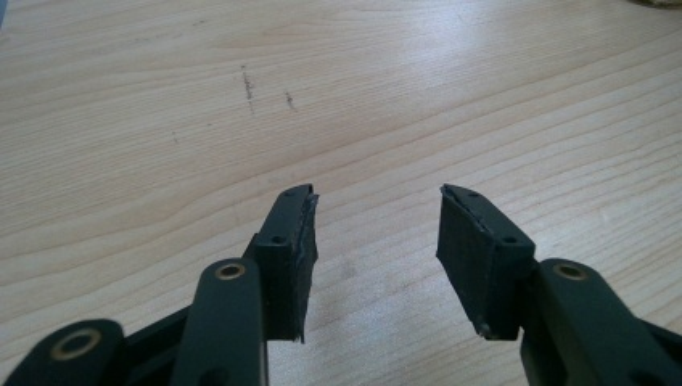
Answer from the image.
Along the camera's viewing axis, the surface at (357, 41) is 21.5 cm out.
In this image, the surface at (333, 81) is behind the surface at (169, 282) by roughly 5.4 cm.
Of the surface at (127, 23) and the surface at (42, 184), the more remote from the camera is the surface at (127, 23).
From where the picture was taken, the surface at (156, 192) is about 16.8 cm away.
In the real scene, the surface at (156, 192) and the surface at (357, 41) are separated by 14.5 cm, point to point.
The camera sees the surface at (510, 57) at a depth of 20.1 cm.
